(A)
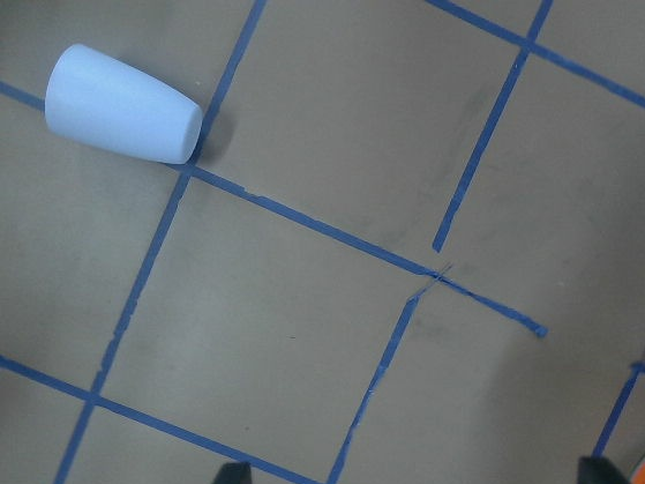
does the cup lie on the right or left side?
left

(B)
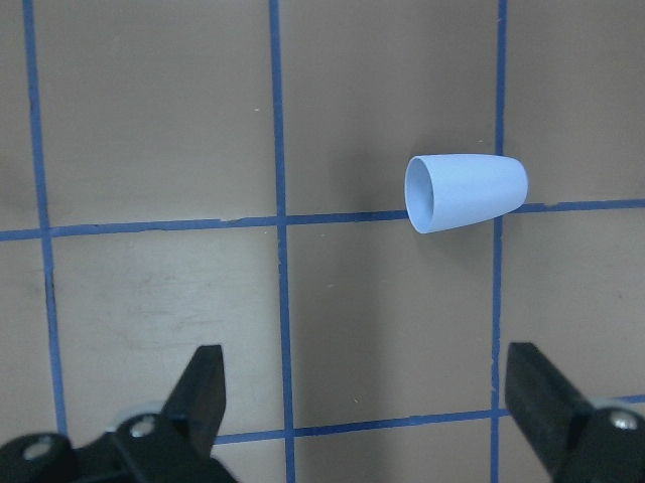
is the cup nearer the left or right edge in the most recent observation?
right

